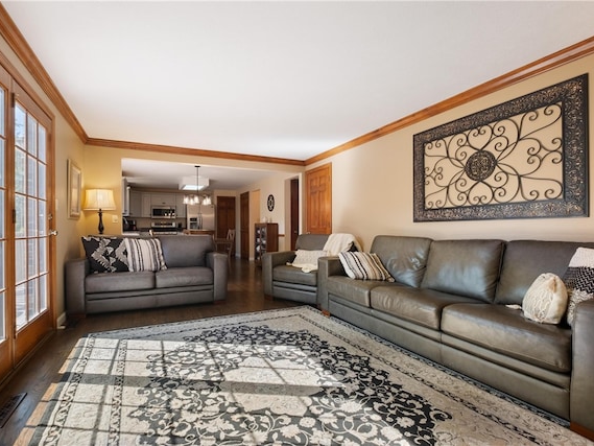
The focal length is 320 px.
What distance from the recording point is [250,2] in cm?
186

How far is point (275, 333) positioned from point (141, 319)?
1590 mm

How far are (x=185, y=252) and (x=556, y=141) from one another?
4.30 m

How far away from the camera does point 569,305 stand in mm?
1899

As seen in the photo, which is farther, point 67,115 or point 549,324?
point 67,115

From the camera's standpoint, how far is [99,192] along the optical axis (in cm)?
450

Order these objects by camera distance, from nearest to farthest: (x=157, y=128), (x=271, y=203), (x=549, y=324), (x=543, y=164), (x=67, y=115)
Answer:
(x=549, y=324), (x=543, y=164), (x=67, y=115), (x=157, y=128), (x=271, y=203)

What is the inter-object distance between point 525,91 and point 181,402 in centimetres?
355

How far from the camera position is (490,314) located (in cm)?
206

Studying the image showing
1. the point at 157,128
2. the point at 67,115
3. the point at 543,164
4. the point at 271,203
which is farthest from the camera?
the point at 271,203

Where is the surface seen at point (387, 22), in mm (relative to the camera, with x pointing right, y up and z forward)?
(583, 1296, 2077)

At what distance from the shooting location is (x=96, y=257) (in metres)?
3.82

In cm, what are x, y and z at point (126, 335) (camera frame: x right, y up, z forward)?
(-159, -105, 291)

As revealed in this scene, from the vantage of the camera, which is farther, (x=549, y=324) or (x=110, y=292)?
(x=110, y=292)

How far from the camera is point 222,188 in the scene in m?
10.3

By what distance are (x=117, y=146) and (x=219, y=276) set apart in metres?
2.68

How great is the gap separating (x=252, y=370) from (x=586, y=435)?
1.83 m

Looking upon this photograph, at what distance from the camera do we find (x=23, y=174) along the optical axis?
2435 millimetres

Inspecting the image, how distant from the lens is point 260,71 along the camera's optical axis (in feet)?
8.86

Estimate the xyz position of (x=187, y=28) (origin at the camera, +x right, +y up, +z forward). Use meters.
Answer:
(-0.73, 1.30, 2.09)

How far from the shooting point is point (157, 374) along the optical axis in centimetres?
214

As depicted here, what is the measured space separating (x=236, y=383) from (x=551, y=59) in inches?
133

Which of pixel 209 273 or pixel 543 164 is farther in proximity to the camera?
pixel 209 273
